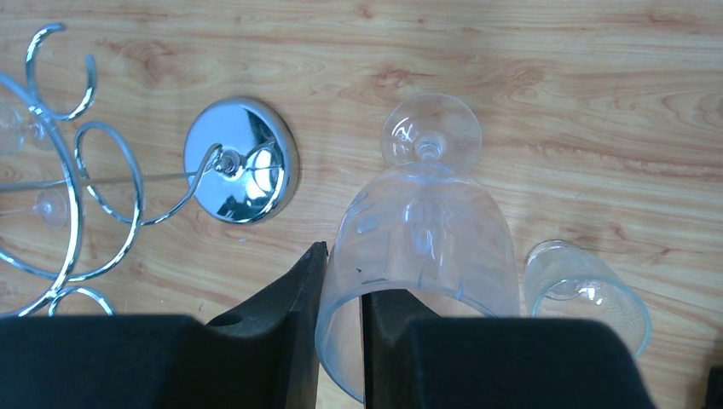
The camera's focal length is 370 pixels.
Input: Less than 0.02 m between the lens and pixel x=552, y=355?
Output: no
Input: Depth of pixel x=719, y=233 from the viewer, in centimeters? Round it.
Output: Measured from the camera, pixel x=719, y=233 is 30 cm away.
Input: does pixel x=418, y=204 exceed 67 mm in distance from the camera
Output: yes
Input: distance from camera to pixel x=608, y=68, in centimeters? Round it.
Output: The z-distance from the camera to pixel x=608, y=68 is 30 cm.
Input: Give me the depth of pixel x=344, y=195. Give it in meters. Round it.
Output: In this image, the depth of pixel x=344, y=195 is roughly 0.39 m.
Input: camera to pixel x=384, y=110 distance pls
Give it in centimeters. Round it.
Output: Pixel x=384, y=110 sits 37 cm from the camera.
